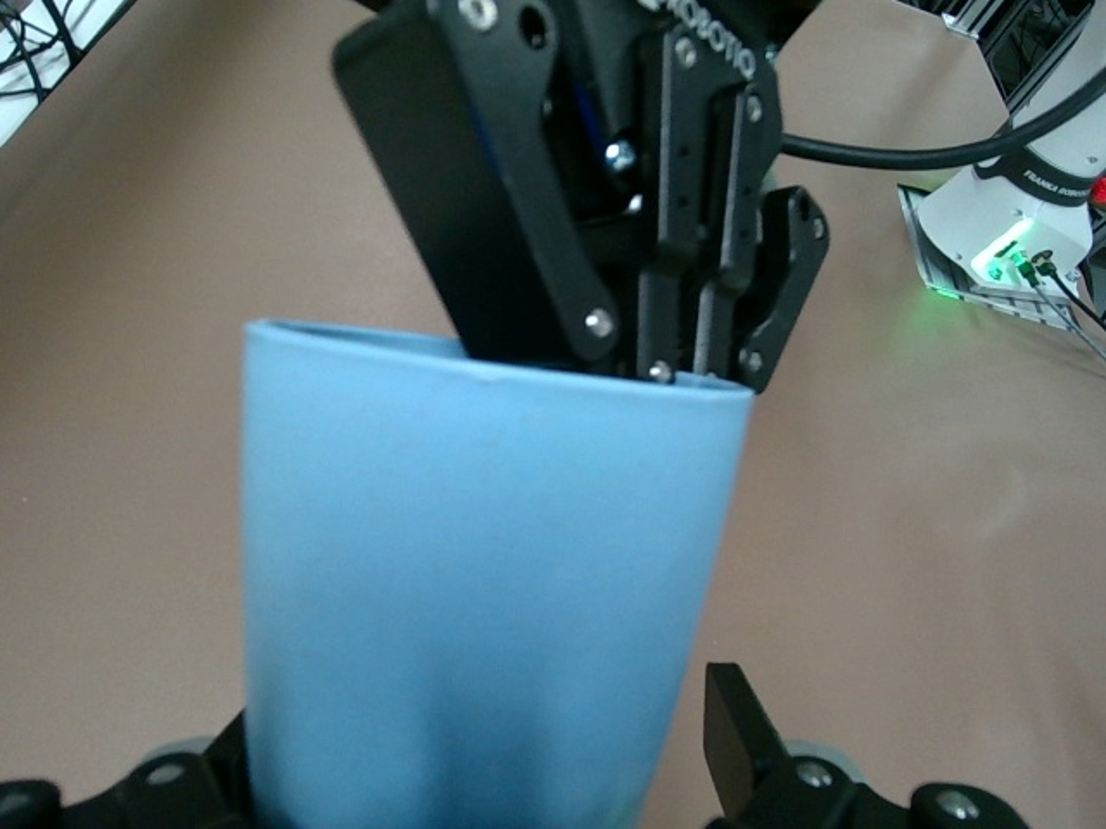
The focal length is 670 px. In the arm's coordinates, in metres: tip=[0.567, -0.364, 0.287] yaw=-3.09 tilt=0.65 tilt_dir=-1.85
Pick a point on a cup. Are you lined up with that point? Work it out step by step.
Cup: at (484, 586)
Going straight down, the gripper lands at: (516, 675)
Error right in the image ≈ -0.019 m
Error up in the image ≈ -0.001 m
Image right, in the arm's axes = (cos(yaw), sin(yaw)) = (cos(-3.09), sin(-3.09)) = (-0.999, -0.052)
Image up, in the arm's axes = (-sin(yaw), cos(yaw)) = (0.052, -0.999)
Move = error right * image right + error up * image up = -0.019 * (-0.999, -0.052) + (-0.001) * (0.052, -0.999) = (0.019, 0.002) m
Target = tip + move = (0.567, -0.364) + (0.019, 0.002) = (0.586, -0.362) m
Length of the move = sqrt(0.019^2 + 0.002^2) = 0.019 m
Lined up (within 0.02 m)? 0.019 < 0.02, so yes
